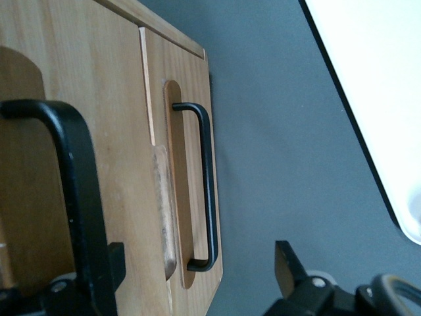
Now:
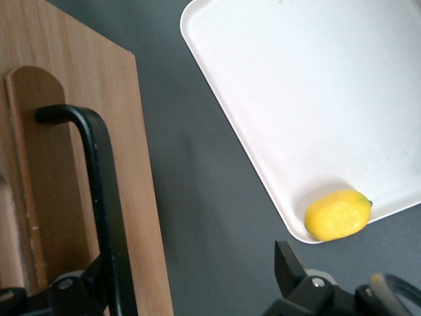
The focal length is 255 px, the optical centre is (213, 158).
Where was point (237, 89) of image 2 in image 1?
[358, 56]
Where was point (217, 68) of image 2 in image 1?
[335, 28]
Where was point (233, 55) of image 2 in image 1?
[360, 11]
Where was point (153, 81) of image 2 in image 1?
[247, 40]
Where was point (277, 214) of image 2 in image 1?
[385, 210]
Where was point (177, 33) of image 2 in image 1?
out of view
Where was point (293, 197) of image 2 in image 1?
[411, 193]
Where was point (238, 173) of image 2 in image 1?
[343, 158]
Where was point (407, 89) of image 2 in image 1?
out of view
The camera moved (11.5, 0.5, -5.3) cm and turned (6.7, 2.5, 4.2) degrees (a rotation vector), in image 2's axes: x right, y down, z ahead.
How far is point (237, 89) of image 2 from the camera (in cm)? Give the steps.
In image 1: (358, 56)
Lens distortion: small
Without the rotation = (358, 56) rotated by (-6.7, -2.5, -4.2) degrees = (332, 82)
Parallax in x = 332 - 237 = 95 px
Pixels from centre = 332 - 213 = 119 px
Depth = (focal length * move right - pixels from centre * move ahead) / parallax = (255 * 11.5 - 119 * (-5.3)) / 95 = (2932.5 - (-630.7)) / 95 = 3563.2 / 95 = 37.5 cm
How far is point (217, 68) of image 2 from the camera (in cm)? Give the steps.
In image 1: (335, 28)
Lens distortion: small
Without the rotation = (335, 28) rotated by (-6.7, -2.5, -4.2) degrees = (308, 58)
Parallax in x = 308 - 217 = 91 px
Pixels from centre = 308 - 213 = 95 px
Depth = (focal length * move right - pixels from centre * move ahead) / parallax = (255 * 11.5 - 95 * (-5.3)) / 91 = (2932.5 - (-503.5)) / 91 = 3436 / 91 = 37.8 cm
